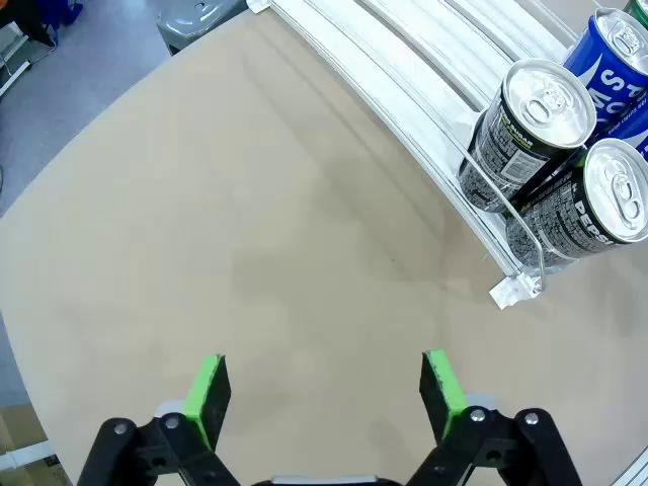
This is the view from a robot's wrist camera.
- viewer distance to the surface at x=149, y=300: 27.9 centimeters
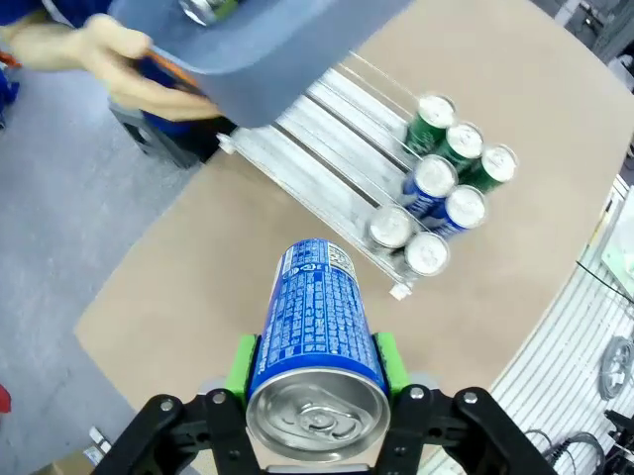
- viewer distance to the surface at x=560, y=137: 55.2 centimeters
